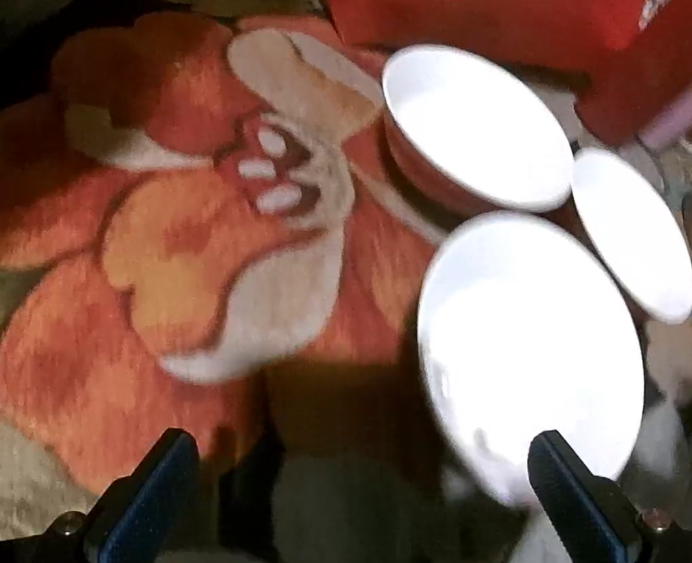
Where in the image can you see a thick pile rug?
(151,286)

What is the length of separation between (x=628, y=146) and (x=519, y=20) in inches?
7.34

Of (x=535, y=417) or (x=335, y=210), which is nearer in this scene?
(x=535, y=417)

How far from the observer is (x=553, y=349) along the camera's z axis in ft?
0.561

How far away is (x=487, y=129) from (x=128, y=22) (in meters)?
0.249

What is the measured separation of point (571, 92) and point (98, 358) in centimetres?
42.6

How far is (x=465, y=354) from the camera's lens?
16.4 centimetres

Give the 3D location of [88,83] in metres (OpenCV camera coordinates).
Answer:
(-0.153, -0.120, 0.194)

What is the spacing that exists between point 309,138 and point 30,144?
0.156 metres

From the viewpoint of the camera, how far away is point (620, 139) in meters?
0.304

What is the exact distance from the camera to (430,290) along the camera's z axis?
0.444ft

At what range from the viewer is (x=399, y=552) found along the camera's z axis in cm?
14.1

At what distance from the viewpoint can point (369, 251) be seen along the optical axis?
0.639 ft

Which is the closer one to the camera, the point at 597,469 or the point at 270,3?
the point at 597,469

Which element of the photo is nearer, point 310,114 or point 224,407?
point 224,407

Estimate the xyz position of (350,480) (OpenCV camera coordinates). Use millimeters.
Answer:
(1, 77, 149)

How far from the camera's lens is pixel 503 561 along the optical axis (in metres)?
0.147

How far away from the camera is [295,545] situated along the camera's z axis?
13.4cm
